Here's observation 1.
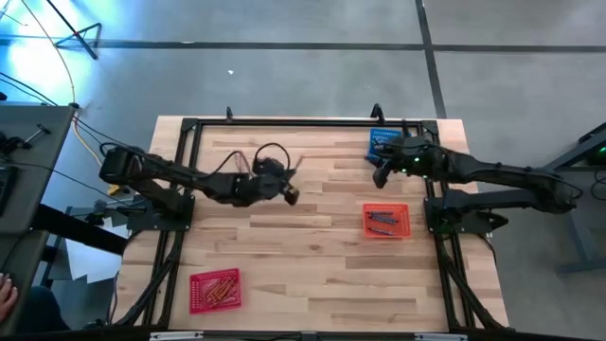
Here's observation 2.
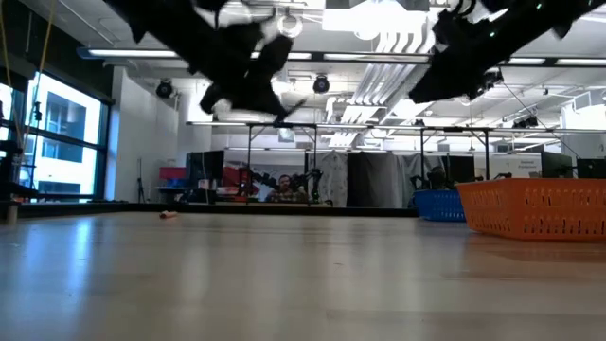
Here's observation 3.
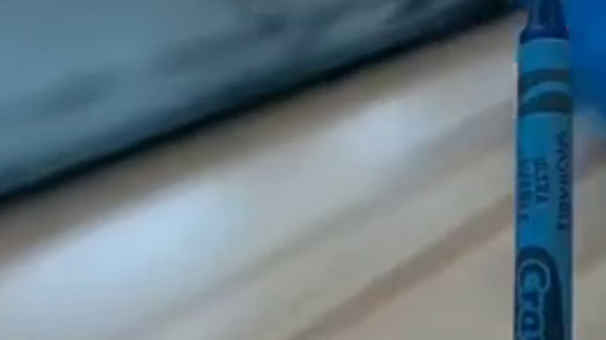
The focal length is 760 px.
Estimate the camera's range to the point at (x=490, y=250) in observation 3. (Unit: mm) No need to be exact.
327
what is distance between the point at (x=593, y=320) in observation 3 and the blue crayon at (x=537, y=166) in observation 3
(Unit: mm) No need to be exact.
220
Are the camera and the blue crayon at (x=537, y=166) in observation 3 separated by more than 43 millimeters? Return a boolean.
True
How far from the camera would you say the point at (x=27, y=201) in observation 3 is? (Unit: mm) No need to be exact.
360
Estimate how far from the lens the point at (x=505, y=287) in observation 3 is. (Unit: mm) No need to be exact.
310
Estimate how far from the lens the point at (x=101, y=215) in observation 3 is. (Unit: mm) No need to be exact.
353
